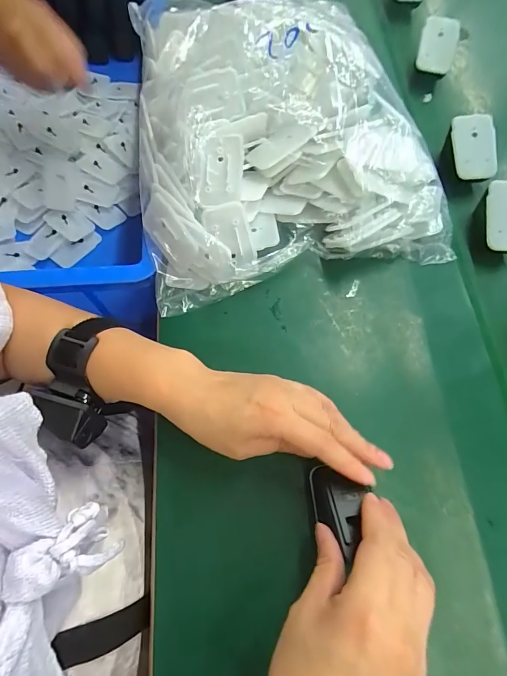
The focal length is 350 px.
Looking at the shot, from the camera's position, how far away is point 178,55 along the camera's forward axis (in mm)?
329

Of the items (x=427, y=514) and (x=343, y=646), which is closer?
(x=343, y=646)

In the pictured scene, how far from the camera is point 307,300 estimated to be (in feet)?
1.114

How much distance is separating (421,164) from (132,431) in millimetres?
403

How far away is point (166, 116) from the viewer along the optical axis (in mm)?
321

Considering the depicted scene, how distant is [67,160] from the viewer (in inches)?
20.24

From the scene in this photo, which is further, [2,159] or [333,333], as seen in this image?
[2,159]

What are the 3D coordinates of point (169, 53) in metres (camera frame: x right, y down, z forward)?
(-0.077, -0.262, 0.327)

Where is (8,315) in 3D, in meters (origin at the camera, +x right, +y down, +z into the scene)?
(-0.188, -0.017, 0.274)

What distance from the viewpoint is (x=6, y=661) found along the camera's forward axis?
16.4 centimetres

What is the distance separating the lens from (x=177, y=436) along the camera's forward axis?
0.943ft

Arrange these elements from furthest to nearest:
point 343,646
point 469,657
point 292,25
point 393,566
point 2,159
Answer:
point 2,159, point 292,25, point 469,657, point 393,566, point 343,646

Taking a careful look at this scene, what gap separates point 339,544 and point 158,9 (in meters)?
0.482

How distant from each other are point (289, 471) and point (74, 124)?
0.574 m

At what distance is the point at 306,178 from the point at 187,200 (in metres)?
0.115

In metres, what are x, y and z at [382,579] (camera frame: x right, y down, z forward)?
(0.067, 0.126, 0.184)

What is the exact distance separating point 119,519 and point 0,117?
23.03 inches

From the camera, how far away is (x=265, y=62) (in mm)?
322

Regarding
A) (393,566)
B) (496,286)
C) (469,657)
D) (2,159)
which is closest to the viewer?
(393,566)

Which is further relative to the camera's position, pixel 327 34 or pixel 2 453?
pixel 327 34

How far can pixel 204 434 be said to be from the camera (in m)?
0.251

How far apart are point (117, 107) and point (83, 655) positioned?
668mm

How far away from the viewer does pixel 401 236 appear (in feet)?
1.069
